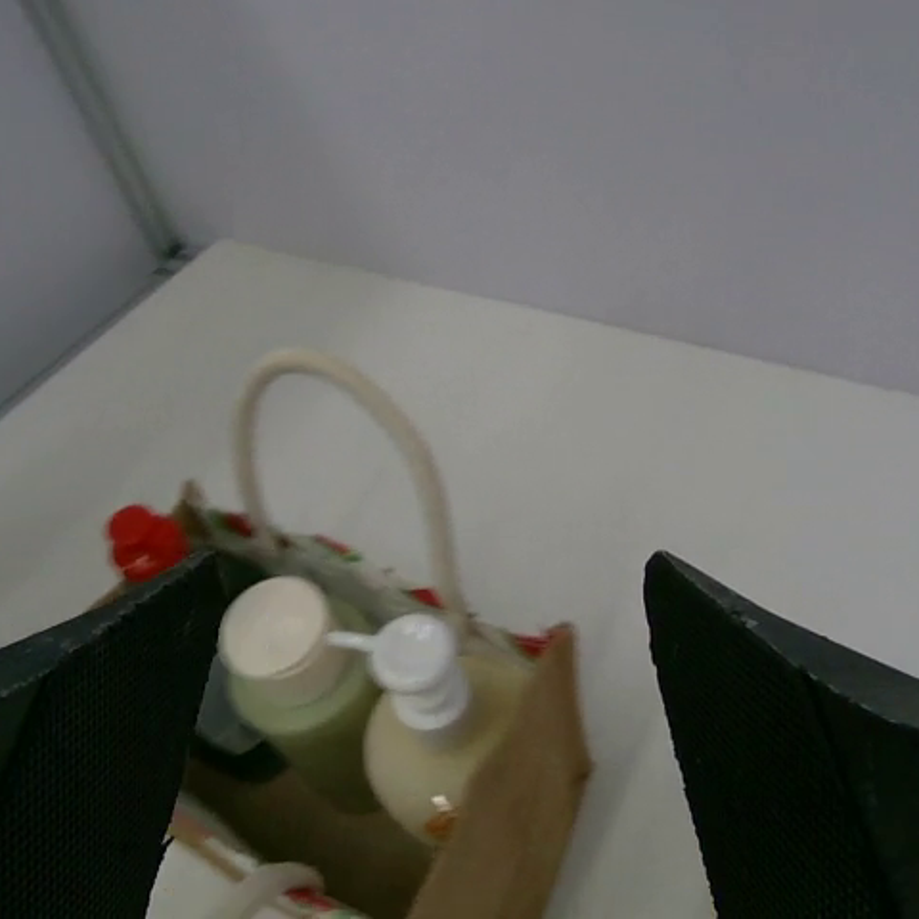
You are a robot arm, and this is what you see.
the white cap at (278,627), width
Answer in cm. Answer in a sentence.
The physical width of the white cap at (278,627) comes out to 4.8 cm.
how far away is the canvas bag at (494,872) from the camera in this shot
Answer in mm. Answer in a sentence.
Relative to the camera, the canvas bag at (494,872) sits at a depth of 299 mm.
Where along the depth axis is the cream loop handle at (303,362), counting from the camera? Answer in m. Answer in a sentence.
The camera sees the cream loop handle at (303,362) at a depth of 0.278 m.
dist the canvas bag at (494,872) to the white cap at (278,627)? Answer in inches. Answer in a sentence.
From the canvas bag at (494,872) to the white cap at (278,627) it is 5.2 in.
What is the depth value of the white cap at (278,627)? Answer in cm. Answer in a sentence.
The white cap at (278,627) has a depth from the camera of 31.8 cm.
